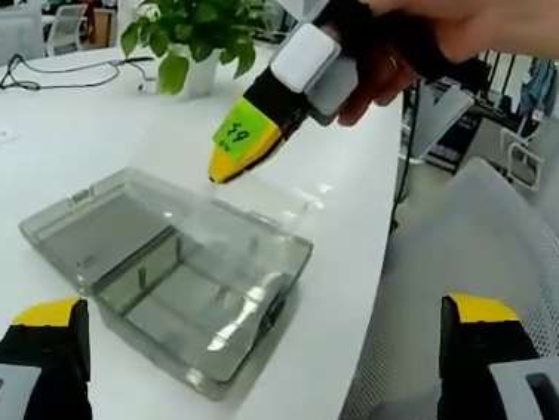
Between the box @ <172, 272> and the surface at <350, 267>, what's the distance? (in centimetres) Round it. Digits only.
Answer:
19
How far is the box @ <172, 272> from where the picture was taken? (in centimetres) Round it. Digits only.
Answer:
27
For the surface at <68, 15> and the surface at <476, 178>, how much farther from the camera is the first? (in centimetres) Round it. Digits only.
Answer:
152
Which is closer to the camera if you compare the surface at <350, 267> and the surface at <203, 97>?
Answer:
surface at <350, 267>
